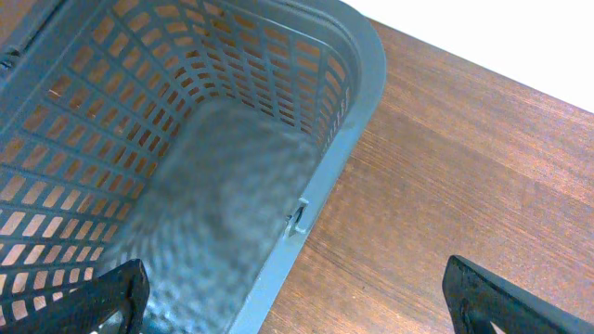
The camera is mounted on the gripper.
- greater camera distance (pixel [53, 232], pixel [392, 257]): Pixel [392, 257].
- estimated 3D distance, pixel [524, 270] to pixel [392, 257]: 19 centimetres.
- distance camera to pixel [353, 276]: 45 centimetres.
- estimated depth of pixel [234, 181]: 47 centimetres.
